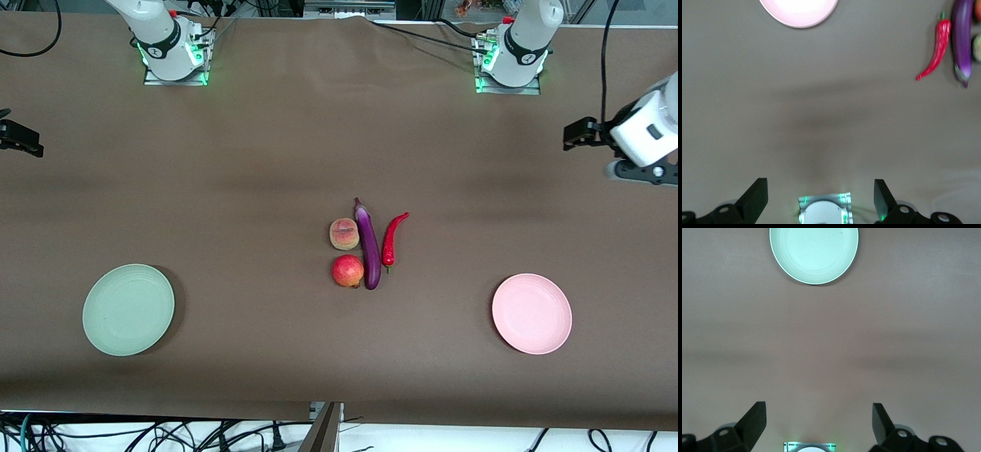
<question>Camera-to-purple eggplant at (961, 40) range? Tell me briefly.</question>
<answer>Depth: 18.1 in.</answer>
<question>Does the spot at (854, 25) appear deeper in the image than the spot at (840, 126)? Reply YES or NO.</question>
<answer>NO.</answer>
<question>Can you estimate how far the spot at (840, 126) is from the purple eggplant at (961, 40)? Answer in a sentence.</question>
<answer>It comes to 15.5 in.</answer>
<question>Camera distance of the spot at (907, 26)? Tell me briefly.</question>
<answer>Roughly 18.3 in.</answer>
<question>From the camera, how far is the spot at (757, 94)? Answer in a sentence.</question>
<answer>Its depth is about 20.3 in.</answer>
